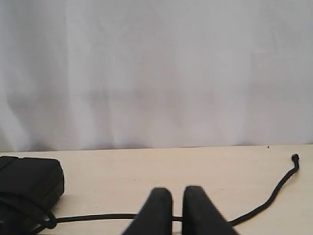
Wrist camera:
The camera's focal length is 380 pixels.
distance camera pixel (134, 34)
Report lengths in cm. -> 67.4
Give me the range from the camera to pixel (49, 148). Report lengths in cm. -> 77.1
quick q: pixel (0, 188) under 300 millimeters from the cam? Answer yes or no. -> no
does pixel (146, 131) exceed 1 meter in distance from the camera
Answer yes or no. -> no
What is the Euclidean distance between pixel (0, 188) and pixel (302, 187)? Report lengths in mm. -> 431
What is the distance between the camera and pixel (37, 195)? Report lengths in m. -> 0.494
